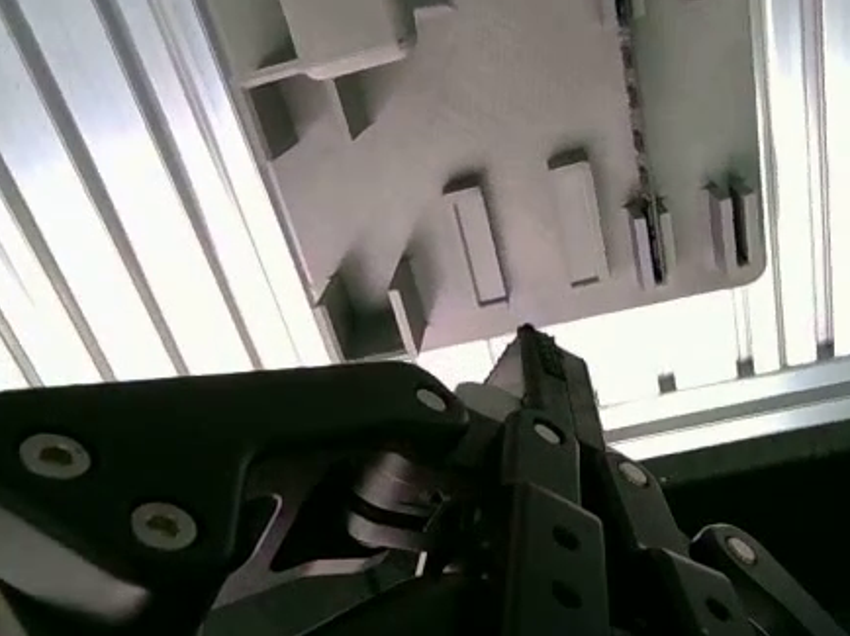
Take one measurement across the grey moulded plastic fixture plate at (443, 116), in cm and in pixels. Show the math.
Physical span ~ 21.3 cm
Edge pixels: (263, 165), (756, 138)
Apparent span = sqrt((756 - 263)**2 + (165 - 138)**2) = 494 px
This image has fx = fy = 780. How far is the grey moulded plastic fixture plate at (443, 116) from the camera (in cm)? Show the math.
Distance = focal length * physical span / apparent span = 780 * 21.3 / 494 = 33.6 cm
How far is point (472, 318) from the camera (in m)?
0.372
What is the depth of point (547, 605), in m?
0.083
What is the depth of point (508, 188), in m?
0.341
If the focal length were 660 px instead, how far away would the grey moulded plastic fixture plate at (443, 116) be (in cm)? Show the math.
Distance = focal length * physical span / apparent span = 660 * 21.3 / 494 = 28.5 cm
